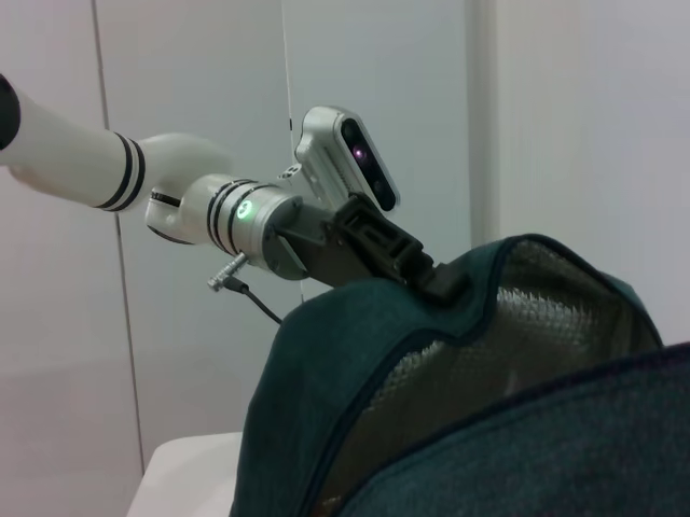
- Compared to the point at (584, 24), how much farther from the lens is the point at (283, 305), in meters?
- 0.77 m.
- What depth does the camera see the point at (352, 88) at, in meters?
- 1.31 m.
- Give the depth of the point at (65, 435) relative to the camera. (in meters)
- 1.64 m.
- Tell me the distance from the camera to the point at (348, 55). (in meters)
- 1.30 m.
- Is it the case that the point at (164, 357) lies farther from the camera than the point at (38, 36)?
- Yes.
